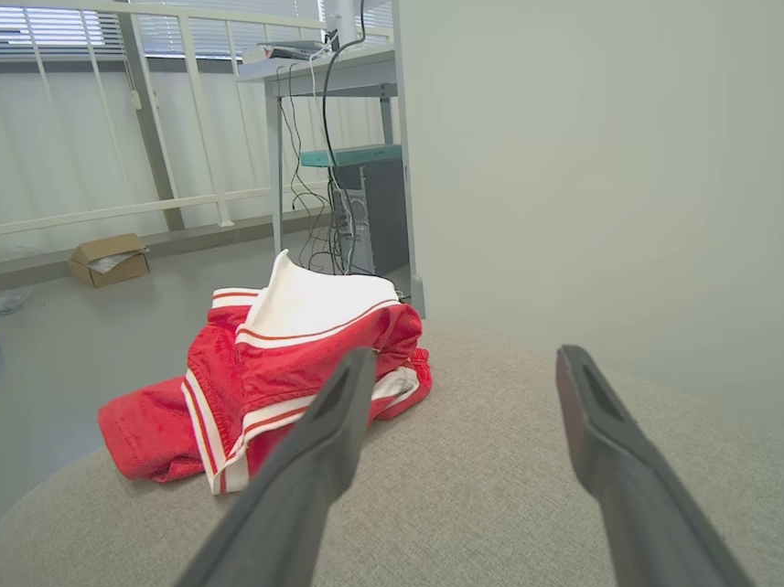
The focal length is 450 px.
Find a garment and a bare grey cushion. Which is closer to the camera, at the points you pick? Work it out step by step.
Garment: pixel (205, 422), depth ≈ 30.6 cm
Bare grey cushion: pixel (465, 518), depth ≈ 26.1 cm
Depths: 26.1 < 30.6
Answer: bare grey cushion
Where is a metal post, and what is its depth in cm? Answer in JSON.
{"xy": [140, 77], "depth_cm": 165.1}
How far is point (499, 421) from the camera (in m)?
0.35
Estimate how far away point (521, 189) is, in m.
0.77
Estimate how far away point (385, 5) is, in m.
0.91
